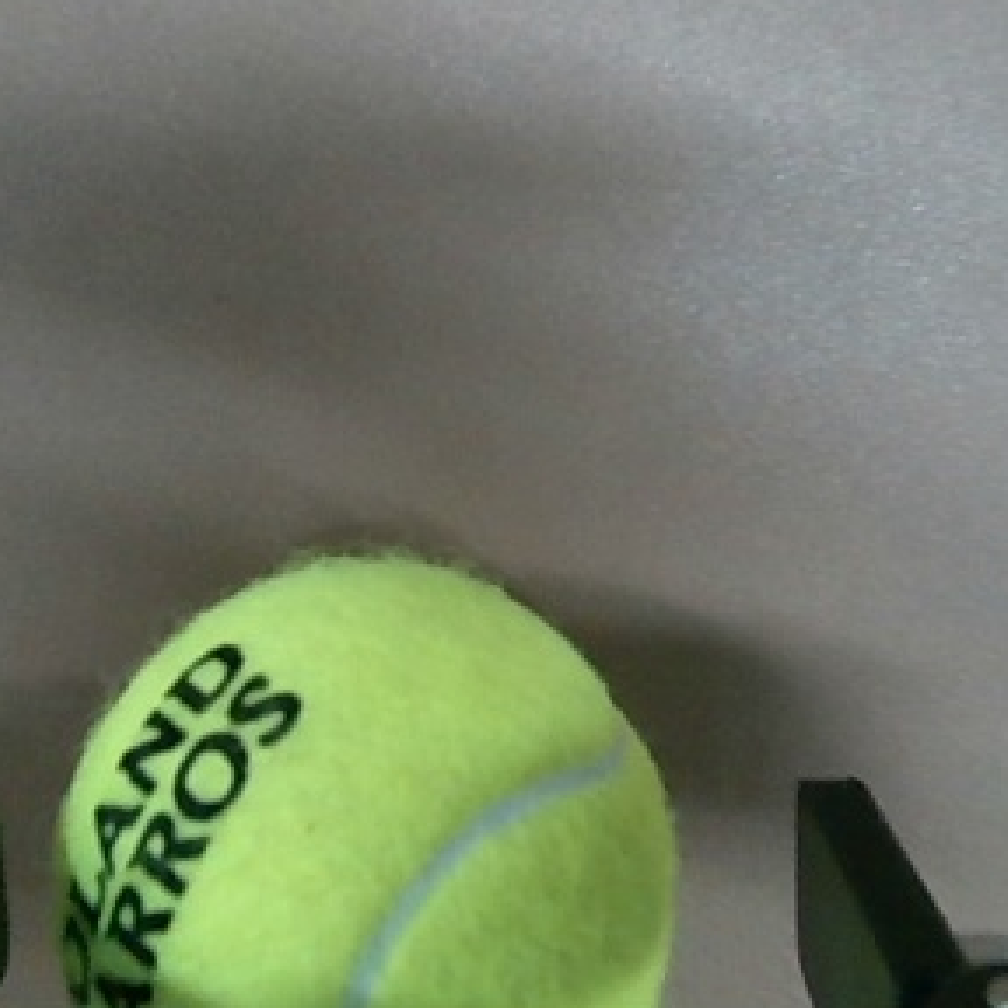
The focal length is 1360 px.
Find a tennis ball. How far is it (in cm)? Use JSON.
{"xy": [369, 852], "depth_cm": 12.3}
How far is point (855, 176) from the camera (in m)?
0.17
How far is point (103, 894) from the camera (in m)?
0.13
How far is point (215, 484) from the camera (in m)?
0.18
